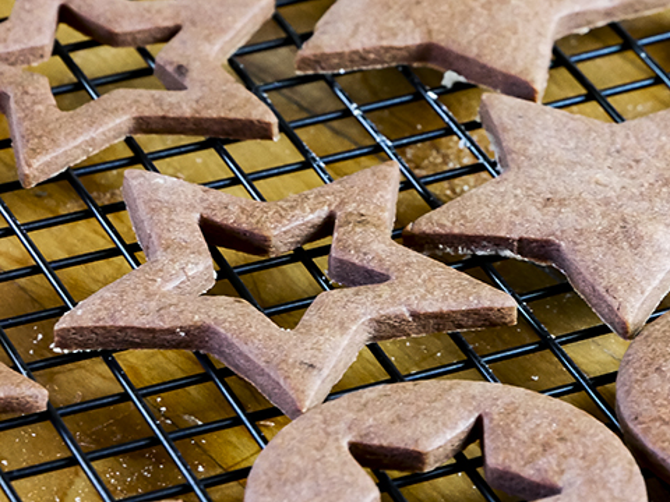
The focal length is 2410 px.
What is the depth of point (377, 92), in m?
0.446
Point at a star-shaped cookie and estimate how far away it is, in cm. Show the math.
Pixel: (277, 229)
Edges: (67, 313), (511, 300)
Size in pixels = √((511 − 67)² + (313 − 300)²) = 444 px
Real size ≈ 7.2 cm
Distance from the camera = focal length × real size ÷ size in pixels = 2410 × 7.2 ÷ 444 = 39.1 cm
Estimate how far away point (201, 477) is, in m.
0.382
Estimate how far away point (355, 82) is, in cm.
44.8
